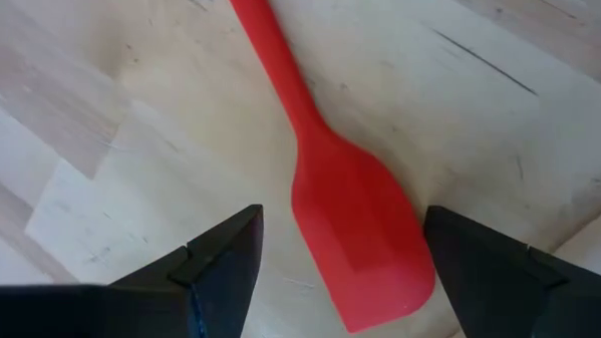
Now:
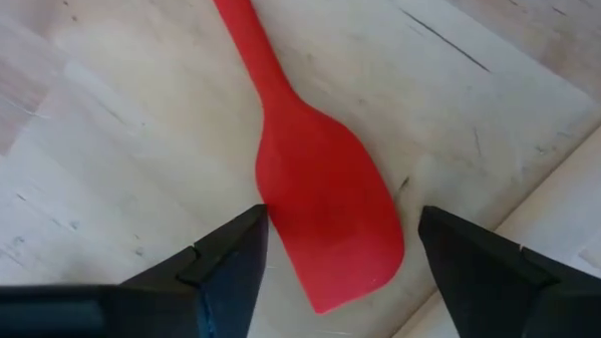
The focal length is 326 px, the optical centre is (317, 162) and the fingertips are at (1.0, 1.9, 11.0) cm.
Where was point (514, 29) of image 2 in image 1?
[570, 49]
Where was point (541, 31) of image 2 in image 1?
out of view
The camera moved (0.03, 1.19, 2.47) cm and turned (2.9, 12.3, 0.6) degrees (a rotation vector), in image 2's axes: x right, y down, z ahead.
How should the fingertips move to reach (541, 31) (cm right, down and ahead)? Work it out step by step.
In image 1: out of view, so can't triangulate
Depth ≈ 9.8 cm
Right of the camera = (x − centre x) × depth / focal length = (541 − 317) × 9.8 / 326 = 6.7 cm
Down from the camera = (y − centre y) × depth / focal length = (31 − 162) × 9.8 / 326 = -3.9 cm
From the fingertips = (right, down, depth) − fingertips = (6.7, -3.9, 9.8) − (1.0, 1.9, 11.0) = (5.7, -5.8, -1.2) cm
Between the fingers? no
